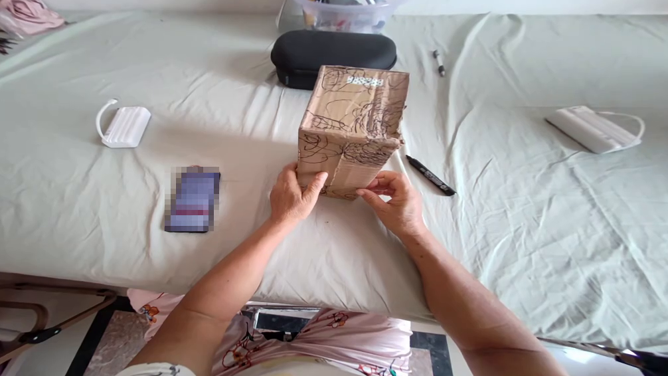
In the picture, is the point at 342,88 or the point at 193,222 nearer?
the point at 342,88

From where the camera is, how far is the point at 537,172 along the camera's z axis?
0.53 m

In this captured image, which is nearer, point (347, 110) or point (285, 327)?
point (347, 110)

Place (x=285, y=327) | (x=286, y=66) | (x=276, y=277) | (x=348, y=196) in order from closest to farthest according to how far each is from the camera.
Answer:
(x=276, y=277)
(x=348, y=196)
(x=286, y=66)
(x=285, y=327)

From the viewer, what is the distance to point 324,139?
0.24 metres

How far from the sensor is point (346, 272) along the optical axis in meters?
0.34

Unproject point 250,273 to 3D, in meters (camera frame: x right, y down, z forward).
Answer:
(-0.118, 0.162, 0.269)

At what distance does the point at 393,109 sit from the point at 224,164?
1.062ft

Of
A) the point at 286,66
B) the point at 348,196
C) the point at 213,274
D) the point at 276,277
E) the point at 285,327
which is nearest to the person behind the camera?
the point at 213,274

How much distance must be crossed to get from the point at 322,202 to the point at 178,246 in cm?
27.7

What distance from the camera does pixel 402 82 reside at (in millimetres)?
289

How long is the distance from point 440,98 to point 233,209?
608 mm

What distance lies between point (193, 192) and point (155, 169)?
108 millimetres

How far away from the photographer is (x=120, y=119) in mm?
392

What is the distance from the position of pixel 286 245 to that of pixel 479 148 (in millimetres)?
485

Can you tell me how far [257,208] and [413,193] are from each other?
254 millimetres

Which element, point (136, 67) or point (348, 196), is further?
point (136, 67)

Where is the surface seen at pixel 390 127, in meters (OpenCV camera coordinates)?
(0.056, -0.085, 0.257)

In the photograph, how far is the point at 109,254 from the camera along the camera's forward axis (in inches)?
10.58

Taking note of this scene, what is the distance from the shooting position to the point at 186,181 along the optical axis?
0.38 meters

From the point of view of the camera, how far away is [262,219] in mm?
358

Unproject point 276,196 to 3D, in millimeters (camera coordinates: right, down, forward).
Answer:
(-95, 18, 332)

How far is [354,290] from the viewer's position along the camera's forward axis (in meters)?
0.33
